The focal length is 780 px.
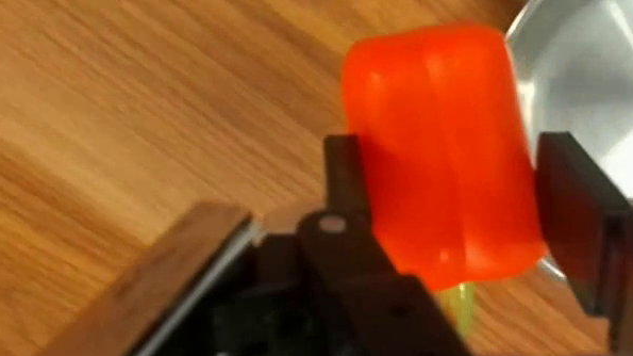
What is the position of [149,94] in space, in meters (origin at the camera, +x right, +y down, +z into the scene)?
(-0.061, -0.031, 0.283)

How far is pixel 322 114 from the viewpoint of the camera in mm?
283

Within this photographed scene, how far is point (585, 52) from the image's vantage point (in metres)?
0.26

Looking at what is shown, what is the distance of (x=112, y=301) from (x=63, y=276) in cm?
22.2

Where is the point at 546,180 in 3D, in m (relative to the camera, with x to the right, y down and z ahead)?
(0.049, 0.000, 0.166)

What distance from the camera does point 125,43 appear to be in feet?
0.90

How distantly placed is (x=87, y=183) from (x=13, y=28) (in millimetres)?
64

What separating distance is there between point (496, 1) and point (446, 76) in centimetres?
10.3

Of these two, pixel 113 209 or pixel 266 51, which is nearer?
pixel 266 51

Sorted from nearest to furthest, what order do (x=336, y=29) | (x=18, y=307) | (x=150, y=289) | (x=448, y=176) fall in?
1. (x=150, y=289)
2. (x=448, y=176)
3. (x=336, y=29)
4. (x=18, y=307)

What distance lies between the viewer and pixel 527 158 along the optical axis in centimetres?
17.3

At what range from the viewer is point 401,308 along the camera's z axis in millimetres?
99

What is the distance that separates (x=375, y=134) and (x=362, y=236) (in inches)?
1.91

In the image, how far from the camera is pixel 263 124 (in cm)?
28.6

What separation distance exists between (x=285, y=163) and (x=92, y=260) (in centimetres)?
8.8

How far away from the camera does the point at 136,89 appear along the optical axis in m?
0.28

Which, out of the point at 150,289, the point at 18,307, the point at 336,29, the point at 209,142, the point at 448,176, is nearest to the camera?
the point at 150,289

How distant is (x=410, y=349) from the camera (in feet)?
0.30

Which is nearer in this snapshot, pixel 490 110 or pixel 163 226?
pixel 490 110

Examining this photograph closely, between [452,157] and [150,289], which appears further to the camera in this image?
[452,157]

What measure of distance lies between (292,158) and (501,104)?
0.13 m

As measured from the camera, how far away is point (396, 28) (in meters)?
0.27

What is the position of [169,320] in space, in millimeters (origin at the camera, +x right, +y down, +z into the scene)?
(-19, 18, 103)
